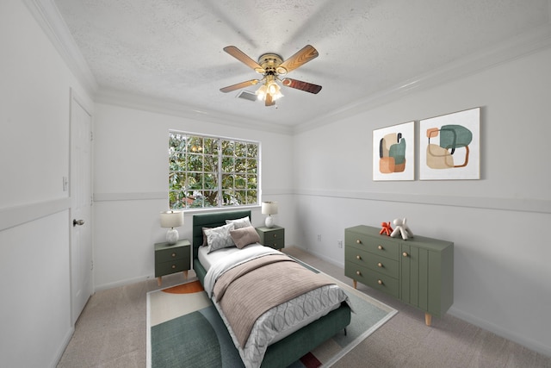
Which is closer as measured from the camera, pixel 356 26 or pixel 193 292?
pixel 356 26

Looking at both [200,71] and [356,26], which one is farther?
[200,71]

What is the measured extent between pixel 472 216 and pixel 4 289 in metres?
3.75

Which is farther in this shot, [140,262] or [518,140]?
[140,262]

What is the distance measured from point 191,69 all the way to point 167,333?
110 inches

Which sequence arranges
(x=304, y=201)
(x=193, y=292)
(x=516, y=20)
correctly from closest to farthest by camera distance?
(x=516, y=20) → (x=193, y=292) → (x=304, y=201)

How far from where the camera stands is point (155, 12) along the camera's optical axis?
60.4 inches

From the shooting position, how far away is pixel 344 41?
1.85 m

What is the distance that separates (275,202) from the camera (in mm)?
4207

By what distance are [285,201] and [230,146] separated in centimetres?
169

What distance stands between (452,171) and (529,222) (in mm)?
727

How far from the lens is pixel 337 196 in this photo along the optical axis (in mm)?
3621

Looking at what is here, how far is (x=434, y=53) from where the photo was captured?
203 centimetres

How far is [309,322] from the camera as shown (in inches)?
67.1

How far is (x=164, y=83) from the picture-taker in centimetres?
262

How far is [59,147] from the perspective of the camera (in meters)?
1.77

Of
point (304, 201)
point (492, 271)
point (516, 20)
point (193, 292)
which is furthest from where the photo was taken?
point (304, 201)

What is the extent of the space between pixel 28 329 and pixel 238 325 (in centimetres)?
135

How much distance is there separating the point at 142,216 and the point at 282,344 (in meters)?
2.67

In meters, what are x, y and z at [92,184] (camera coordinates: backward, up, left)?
(-2.68, -0.01, 2.44)

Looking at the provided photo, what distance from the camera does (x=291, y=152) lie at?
4.68m

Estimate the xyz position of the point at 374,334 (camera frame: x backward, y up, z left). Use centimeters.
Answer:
(-197, -148, -98)

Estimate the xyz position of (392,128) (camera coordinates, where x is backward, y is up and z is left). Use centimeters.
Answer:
(-281, 77, -163)
